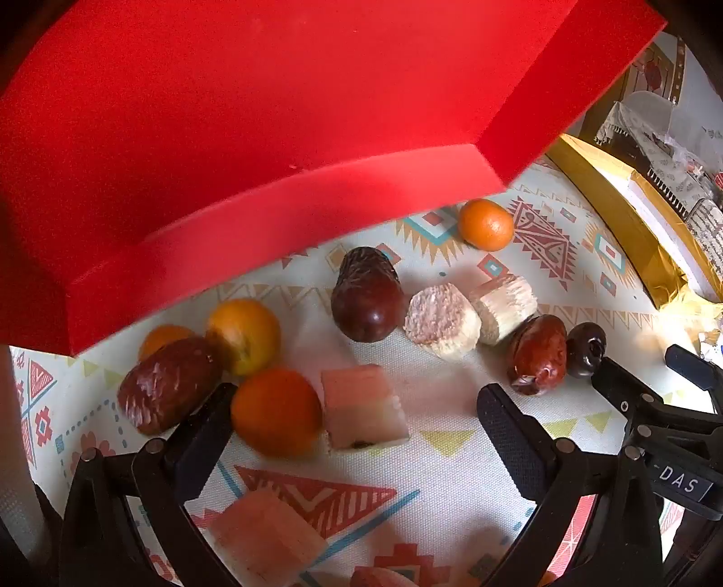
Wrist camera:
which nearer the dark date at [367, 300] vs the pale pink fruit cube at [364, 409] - The pale pink fruit cube
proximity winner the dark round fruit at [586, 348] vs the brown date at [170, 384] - The brown date
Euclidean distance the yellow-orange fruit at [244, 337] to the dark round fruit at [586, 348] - 154 mm
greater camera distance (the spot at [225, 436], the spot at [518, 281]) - The spot at [518, 281]
